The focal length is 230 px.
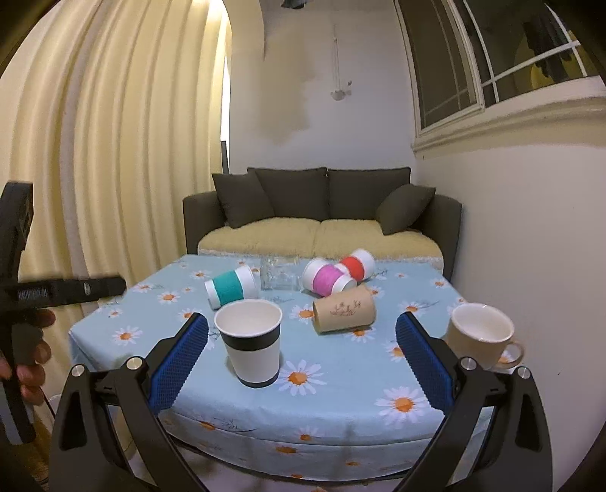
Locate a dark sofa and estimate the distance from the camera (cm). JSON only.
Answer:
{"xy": [322, 212], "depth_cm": 147.1}

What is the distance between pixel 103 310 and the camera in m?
0.368

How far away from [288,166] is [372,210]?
2.265ft

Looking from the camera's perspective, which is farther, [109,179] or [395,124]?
[395,124]

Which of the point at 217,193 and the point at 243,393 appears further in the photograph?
the point at 217,193

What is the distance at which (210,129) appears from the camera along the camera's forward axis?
1.541 metres

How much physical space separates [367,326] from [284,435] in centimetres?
22.5

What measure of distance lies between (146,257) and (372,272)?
1.076 metres

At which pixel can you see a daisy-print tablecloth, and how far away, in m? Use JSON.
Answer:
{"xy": [341, 401], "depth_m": 0.221}

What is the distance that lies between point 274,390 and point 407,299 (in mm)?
328

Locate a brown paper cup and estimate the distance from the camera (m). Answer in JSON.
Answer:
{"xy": [345, 309], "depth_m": 0.337}

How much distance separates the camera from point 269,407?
0.709 feet

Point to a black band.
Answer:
(251, 343)

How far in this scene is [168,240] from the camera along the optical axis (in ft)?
3.917

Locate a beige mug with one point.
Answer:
(481, 335)

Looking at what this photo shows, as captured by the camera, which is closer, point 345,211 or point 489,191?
point 489,191

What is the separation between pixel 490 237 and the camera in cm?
64.2

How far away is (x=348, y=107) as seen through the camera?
140.2 cm

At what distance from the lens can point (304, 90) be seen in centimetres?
141.1

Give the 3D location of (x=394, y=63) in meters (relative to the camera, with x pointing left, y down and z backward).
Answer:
(-0.705, -1.417, -1.204)

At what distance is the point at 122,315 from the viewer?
1.199 ft

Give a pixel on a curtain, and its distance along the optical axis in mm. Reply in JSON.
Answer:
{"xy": [114, 151], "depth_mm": 702}

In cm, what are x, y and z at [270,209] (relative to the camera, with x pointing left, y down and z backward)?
(17.9, -25.9, -141.4)
